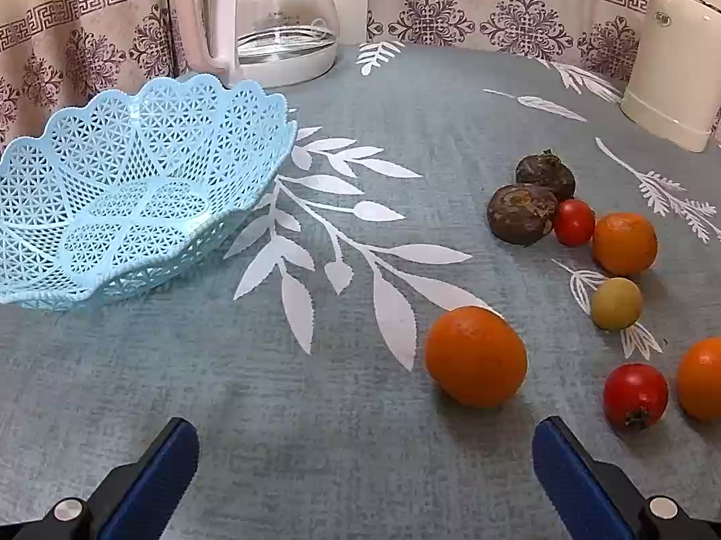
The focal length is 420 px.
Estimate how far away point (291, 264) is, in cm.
20.8
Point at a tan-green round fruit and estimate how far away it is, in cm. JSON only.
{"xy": [618, 300], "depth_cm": 16.9}
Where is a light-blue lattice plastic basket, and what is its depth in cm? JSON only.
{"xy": [98, 209], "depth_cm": 23.4}
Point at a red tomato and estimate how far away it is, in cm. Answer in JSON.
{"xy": [637, 392], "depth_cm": 13.3}
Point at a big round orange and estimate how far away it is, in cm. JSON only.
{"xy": [476, 355], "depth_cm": 13.9}
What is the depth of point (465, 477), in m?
0.134
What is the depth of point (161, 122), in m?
0.263
